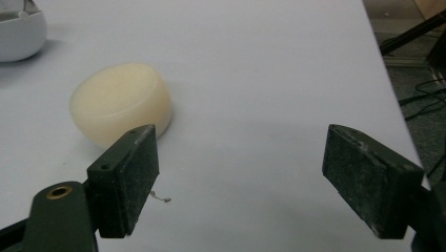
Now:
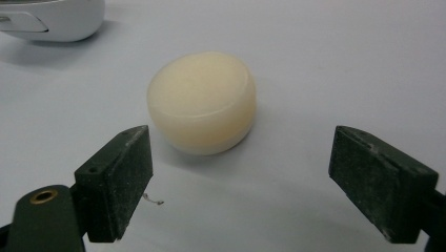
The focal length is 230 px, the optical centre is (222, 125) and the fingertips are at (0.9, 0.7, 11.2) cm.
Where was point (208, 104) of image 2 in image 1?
[118, 105]
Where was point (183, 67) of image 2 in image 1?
[102, 77]
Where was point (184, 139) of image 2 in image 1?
[100, 136]
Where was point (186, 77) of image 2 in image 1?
[104, 84]
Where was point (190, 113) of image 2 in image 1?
[103, 114]
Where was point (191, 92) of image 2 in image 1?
[106, 97]
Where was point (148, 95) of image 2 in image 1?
[70, 102]
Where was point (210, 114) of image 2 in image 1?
[119, 114]
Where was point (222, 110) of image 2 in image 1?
[130, 110]
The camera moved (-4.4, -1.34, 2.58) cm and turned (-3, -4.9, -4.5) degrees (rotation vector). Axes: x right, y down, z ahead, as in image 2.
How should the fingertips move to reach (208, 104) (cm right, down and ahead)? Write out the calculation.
Same point in image 1: (118, 105)
Lens distortion: small
With the camera's turn undone = (118, 105) rotated by (3, 4.9, 4.5) degrees = (143, 87)
Disparity in x = 143 - 208 = -65 px
Pixels from centre = 143 - 222 = -79 px
Depth = (focal length * move right - pixels from centre * move ahead) / disparity = (230 * (-4.4) - (-79) * 2.58) / (-65) = (-1012 - (-203.82)) / (-65) = -808.18 / (-65) = 12.4 cm
Right of the camera = (x - centre x) * depth / focal length = (208 - 222) * 12.4 / 230 = -0.8 cm
Down from the camera = (y - centre y) * depth / focal length = (104 - 125) * 12.4 / 230 = -1.1 cm
Offset = (right, down, depth) - fingertips = (-0.8, -1.1, 12.4) - (0.9, 0.7, 11.2) = (-1.7, -1.8, 1.2) cm
Would closing now pinch that exact spot? no
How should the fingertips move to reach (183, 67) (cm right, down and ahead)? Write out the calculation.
Same point in image 1: (102, 77)
Lens distortion: small
With the camera's turn undone = (102, 77) rotated by (3, 4.9, 4.5) degrees = (129, 58)
Disparity in x = 129 - 183 = -54 px
Pixels from centre = 129 - 222 = -93 px
Depth = (focal length * move right - pixels from centre * move ahead) / disparity = (230 * (-4.4) - (-93) * 2.58) / (-54) = (-1012 - (-239.94)) / (-54) = -772.06 / (-54) = 14.3 cm
Right of the camera = (x - centre x) * depth / focal length = (183 - 222) * 14.3 / 230 = -2.4 cm
Down from the camera = (y - centre y) * depth / focal length = (67 - 125) * 14.3 / 230 = -3.6 cm
Offset = (right, down, depth) - fingertips = (-2.4, -3.6, 14.3) - (0.9, 0.7, 11.2) = (-3.3, -4.3, 3.1) cm
Would closing now pinch that exact spot? no
